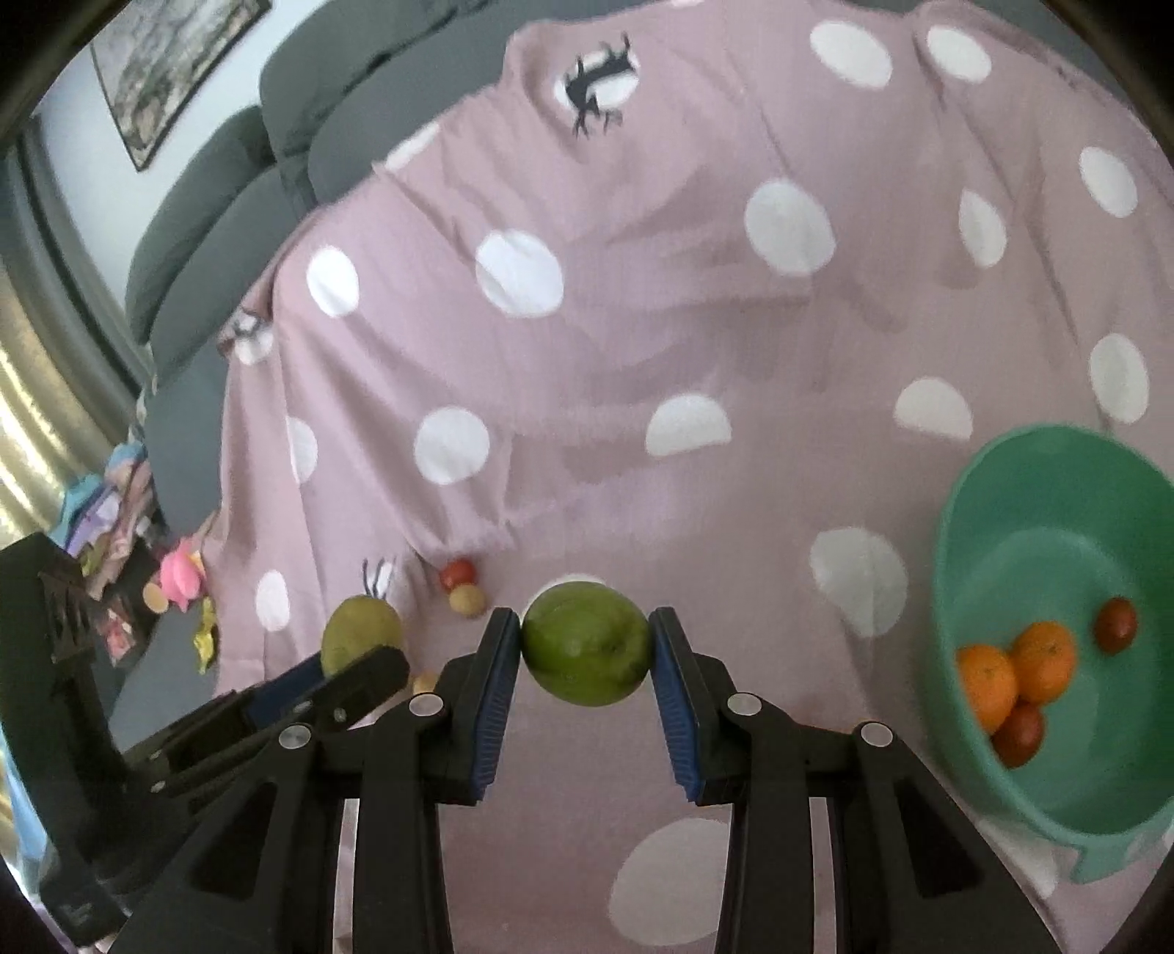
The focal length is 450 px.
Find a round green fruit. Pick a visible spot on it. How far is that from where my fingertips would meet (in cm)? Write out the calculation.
Where the fingertips would meet: pixel (588, 628), depth ≈ 12.9 cm
Round green fruit: pixel (587, 643), depth ≈ 10.4 cm
Forward = object depth - fingertip depth = 10.4 - 12.9 = -2.5 cm
Right of the fingertips ≈ 0.0 cm
Down from the fingertips ≈ -0.4 cm
Total distance = √(forward² + right² + down²) = √((-2.5)² + 0.0² + (-0.4)²) = 2.5 cm
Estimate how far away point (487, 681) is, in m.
0.088
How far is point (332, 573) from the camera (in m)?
0.389
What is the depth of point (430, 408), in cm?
37.4
